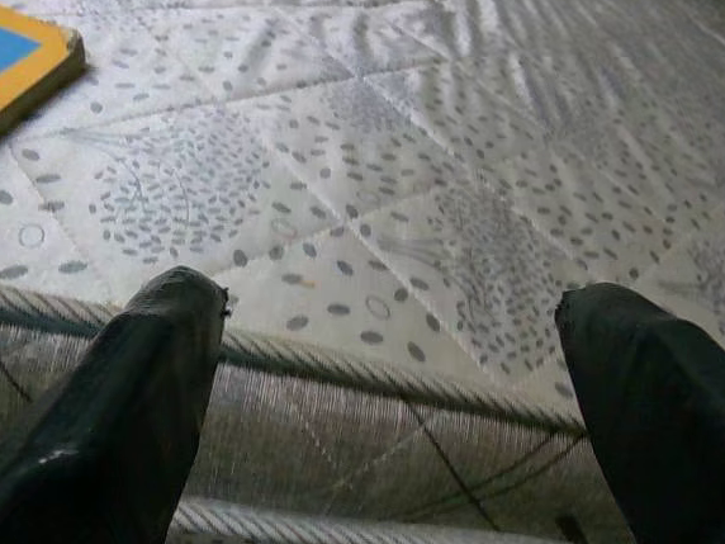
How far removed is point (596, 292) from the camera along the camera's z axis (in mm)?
94

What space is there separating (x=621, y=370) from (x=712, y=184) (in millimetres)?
399

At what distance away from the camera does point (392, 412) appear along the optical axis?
0.193 meters

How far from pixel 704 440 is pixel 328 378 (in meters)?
0.137

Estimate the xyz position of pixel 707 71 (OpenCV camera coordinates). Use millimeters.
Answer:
(404, -234, 618)

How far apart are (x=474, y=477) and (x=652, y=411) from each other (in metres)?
0.147

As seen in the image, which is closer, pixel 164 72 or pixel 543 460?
pixel 543 460

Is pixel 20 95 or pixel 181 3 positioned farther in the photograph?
pixel 181 3

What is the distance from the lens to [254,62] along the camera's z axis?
12.39 inches

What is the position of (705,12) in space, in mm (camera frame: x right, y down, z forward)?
(549, -416, 848)

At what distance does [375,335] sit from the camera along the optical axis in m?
0.205

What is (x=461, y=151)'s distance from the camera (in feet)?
1.040

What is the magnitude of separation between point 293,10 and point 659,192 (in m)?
0.291

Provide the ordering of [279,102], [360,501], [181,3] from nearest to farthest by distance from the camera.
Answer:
[360,501], [279,102], [181,3]

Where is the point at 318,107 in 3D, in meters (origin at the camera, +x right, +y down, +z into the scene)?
(-0.026, -0.096, 0.303)

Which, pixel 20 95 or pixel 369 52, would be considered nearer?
pixel 20 95

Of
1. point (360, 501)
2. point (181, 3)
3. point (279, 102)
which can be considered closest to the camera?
point (360, 501)

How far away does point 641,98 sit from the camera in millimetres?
480

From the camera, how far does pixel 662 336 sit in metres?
0.072

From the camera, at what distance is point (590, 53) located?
0.521m

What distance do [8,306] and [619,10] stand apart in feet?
2.535

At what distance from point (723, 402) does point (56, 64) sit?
28.2 centimetres

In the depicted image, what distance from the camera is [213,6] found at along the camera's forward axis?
1.148 feet
